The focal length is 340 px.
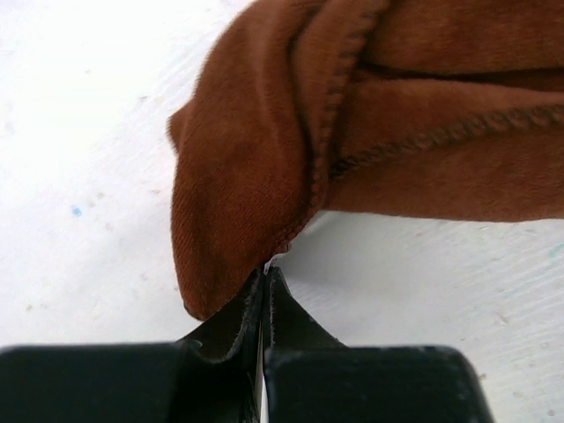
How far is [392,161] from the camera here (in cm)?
11.6

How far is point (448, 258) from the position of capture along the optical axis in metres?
0.136

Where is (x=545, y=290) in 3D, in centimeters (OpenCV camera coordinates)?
(10.0, 2.9, 13.1)

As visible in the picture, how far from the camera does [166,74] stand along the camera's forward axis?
0.458 ft

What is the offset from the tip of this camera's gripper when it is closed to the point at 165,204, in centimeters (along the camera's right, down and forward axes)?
(-4.8, -2.9, 0.9)

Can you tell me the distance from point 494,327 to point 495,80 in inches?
3.82

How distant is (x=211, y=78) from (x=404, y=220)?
8.8cm

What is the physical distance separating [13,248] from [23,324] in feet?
0.167

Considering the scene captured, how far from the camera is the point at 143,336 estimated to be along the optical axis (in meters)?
0.185

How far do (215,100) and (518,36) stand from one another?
9.1cm

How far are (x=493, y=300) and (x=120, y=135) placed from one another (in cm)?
17.3

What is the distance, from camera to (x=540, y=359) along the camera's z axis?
0.140 metres

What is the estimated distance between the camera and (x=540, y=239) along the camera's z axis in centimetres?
12.6

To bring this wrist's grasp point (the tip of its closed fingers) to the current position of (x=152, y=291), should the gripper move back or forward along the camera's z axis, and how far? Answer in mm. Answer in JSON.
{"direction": "forward", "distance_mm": 26}

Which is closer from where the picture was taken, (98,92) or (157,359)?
(157,359)

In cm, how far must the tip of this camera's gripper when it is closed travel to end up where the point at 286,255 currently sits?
1.1

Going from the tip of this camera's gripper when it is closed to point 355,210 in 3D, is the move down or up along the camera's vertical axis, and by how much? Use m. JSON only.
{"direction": "up", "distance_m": 0.026}

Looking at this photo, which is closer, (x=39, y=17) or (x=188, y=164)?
(x=188, y=164)

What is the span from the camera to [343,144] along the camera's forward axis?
11.4 cm

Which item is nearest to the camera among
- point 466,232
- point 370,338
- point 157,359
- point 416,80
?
point 157,359

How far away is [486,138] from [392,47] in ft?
0.135

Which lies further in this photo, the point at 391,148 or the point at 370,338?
the point at 370,338

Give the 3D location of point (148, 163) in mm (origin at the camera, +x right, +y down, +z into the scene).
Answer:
(-62, -23, 153)

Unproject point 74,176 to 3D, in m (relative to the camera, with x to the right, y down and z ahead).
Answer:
(-0.103, -0.018, 0.164)

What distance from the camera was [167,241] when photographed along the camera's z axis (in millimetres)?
163

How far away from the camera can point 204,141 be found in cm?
11.8

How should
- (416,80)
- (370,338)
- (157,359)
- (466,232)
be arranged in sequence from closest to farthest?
1. (157,359)
2. (416,80)
3. (466,232)
4. (370,338)
